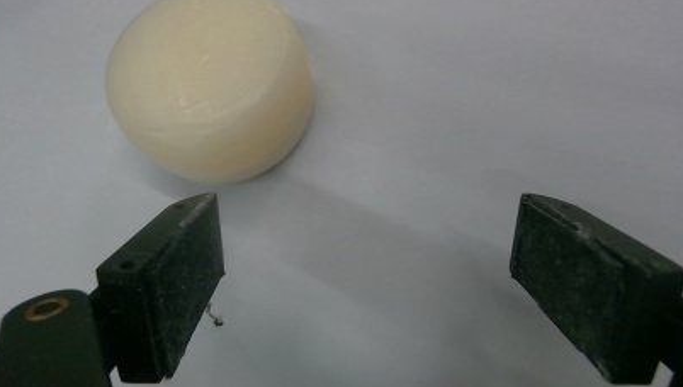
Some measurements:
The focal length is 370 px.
**Question:** Who's closer to the camera, the surface at [148, 43] or the surface at [357, 95]?
**Answer:** surface at [148, 43]

**Question:** is the surface at [55, 182] nearer to camera compared to the surface at [206, 116]
**Answer:** No.

**Question:** Which one is deeper in the image, the surface at [476, 111] or the surface at [199, 296]?
**Answer:** surface at [476, 111]

**Question:** Need depth of the surface at [401, 313] from the camera. (in inches)
**Answer:** 4.6

**Question:** The surface at [148, 43] from the surface at [206, 116], distance? (in inches)
**Answer:** 1.4

**Question:** Based on this photo, what's the distance between the surface at [476, 111] and the surface at [55, 182]? (in inches)
**Answer:** 6.6

**Question:** I'm wondering how far the surface at [401, 313] is from the surface at [357, 95]. (in inches)
**Answer:** 3.2

